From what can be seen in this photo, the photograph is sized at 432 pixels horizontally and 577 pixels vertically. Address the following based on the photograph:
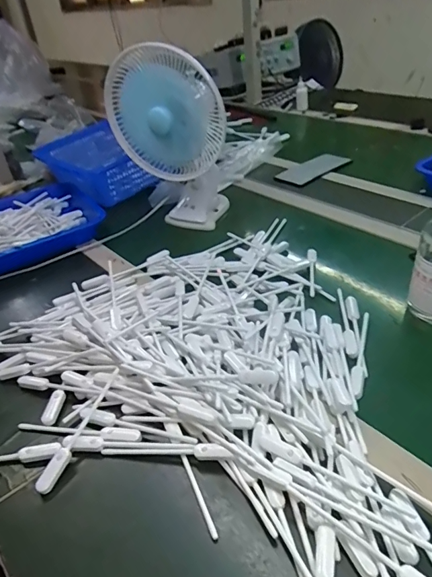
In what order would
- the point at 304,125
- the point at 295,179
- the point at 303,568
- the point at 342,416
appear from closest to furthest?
the point at 303,568
the point at 342,416
the point at 295,179
the point at 304,125

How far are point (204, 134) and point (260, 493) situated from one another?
23.55 inches

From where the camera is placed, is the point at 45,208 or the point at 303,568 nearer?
the point at 303,568

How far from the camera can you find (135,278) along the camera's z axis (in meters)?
0.69

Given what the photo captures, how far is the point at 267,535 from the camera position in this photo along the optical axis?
0.36m

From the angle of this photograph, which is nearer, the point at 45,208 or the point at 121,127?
the point at 121,127

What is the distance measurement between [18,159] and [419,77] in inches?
76.64

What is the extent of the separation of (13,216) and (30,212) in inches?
1.43

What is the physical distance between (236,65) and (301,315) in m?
1.29

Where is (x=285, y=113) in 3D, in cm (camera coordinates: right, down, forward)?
(22.9, -57.6, 142.9)

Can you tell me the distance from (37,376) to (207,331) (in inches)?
8.67

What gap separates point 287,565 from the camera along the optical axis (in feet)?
1.13

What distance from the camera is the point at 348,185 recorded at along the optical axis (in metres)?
0.96

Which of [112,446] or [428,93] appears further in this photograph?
[428,93]

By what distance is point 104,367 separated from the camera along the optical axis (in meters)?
0.51

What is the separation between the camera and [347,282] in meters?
0.65

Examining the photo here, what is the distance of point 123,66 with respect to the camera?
681mm

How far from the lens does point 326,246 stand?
78.2cm

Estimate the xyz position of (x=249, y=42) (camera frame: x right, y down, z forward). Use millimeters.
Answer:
(111, -808, 1426)

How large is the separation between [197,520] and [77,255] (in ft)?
1.83

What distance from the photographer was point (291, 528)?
361 mm

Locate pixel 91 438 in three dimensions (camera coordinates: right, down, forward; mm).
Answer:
(-130, 157, 448)

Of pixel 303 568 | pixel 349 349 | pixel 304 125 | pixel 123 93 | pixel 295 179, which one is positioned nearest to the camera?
pixel 303 568
